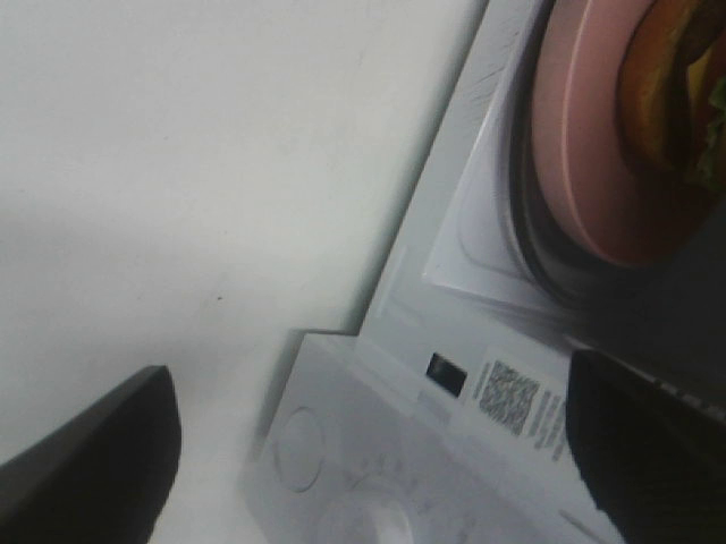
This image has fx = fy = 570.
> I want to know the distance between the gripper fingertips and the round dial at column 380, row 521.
approximately 113mm
